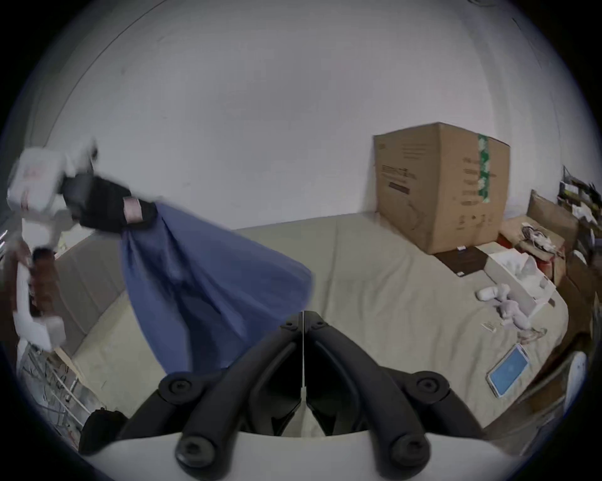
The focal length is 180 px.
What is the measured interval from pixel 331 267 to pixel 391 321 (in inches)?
11.41

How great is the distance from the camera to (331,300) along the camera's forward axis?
47.4cm

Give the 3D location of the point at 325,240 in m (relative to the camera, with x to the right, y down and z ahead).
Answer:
(0.117, -0.004, 0.829)

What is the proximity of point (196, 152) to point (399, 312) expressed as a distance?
4.387ft

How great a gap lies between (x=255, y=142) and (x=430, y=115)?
1.22 meters

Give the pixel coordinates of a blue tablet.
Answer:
[508, 367]

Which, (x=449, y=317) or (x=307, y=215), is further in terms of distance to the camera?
(x=307, y=215)

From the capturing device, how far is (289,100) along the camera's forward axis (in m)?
0.83

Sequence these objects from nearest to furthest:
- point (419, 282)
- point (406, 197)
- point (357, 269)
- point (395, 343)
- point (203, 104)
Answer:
point (395, 343) < point (419, 282) < point (357, 269) < point (406, 197) < point (203, 104)

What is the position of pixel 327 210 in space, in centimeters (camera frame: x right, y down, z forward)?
(17.0, -19.8, 113.5)

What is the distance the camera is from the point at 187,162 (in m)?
0.97

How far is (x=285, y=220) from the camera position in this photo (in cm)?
116.3

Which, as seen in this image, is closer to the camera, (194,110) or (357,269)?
(357,269)

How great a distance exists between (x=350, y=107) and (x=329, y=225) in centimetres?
73.9

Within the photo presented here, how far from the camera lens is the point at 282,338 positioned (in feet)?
0.26

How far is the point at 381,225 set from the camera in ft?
2.94

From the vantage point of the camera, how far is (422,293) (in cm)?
42.3

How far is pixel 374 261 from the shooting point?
61.2 centimetres

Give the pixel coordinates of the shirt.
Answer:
[202,280]
